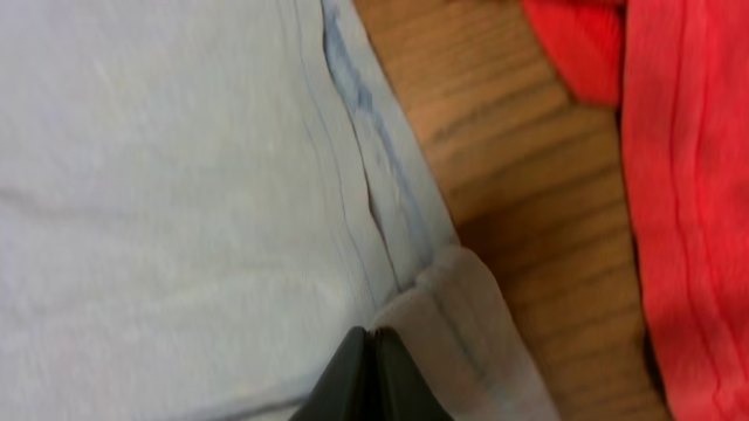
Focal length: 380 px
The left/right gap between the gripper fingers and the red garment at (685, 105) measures 3.3 inches right.
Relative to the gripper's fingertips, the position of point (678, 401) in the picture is lower.
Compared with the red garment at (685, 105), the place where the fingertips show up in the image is lower.
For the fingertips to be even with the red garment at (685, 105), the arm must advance 1.3 inches.
